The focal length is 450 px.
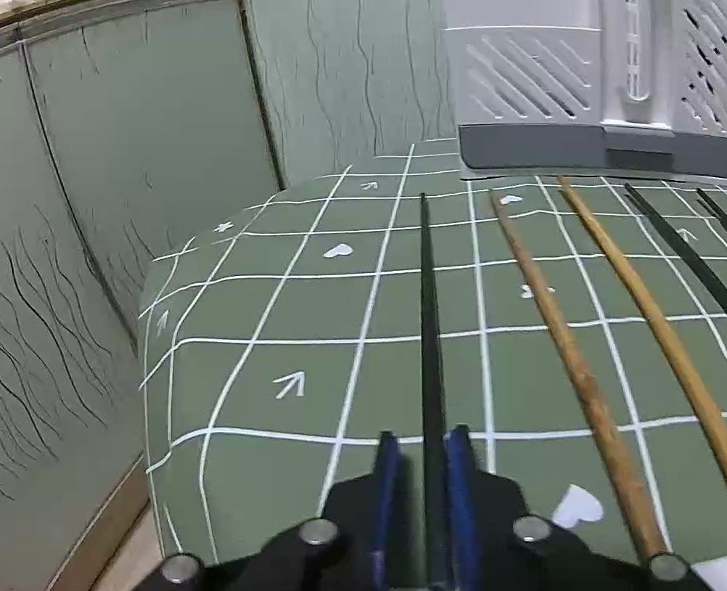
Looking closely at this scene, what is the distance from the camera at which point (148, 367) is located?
22.7 cm

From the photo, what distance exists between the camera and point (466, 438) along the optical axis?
0.113 m

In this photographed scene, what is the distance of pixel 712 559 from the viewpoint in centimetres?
7.3

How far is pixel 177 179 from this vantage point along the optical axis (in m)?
0.677

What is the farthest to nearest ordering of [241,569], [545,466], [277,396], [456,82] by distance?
[456,82], [277,396], [545,466], [241,569]

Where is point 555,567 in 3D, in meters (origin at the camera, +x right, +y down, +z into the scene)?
(0.032, 0.046, 0.060)

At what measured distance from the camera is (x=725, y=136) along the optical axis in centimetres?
23.1

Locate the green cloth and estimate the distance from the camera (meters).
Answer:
(276, 324), 0.197 meters

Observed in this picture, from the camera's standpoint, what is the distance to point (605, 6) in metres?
0.217

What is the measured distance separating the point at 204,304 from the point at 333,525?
16.8 centimetres

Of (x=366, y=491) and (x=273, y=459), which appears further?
(x=273, y=459)

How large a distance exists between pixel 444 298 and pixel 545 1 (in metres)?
0.225

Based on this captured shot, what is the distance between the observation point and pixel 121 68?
21.00 inches

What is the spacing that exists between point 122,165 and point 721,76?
0.705 m

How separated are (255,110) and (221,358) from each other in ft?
2.486

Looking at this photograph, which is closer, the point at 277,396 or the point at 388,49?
the point at 277,396

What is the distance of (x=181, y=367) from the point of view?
0.187 meters

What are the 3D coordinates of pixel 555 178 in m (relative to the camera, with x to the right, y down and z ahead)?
(0.132, -0.085, 0.286)
